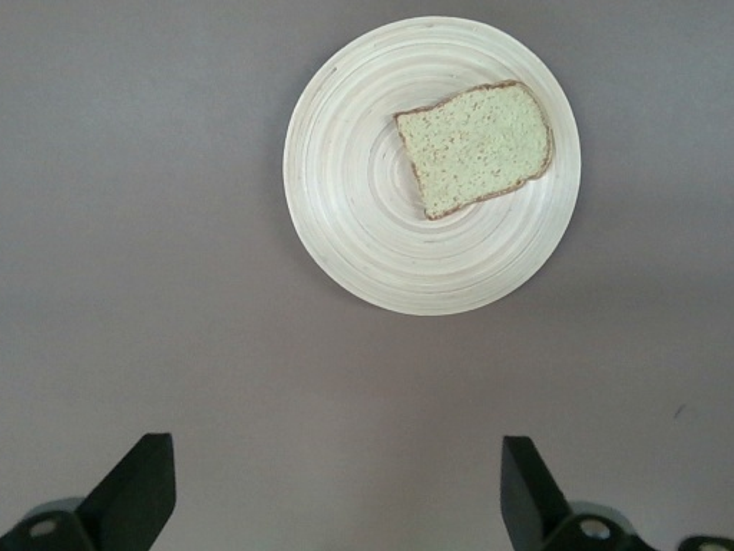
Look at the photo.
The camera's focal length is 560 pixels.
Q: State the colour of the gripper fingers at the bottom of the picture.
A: The gripper fingers are black.
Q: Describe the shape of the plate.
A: The plate is round.
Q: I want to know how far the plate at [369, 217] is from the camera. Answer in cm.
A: roughly 60.3 centimetres
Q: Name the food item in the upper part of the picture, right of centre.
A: A slice of bread.
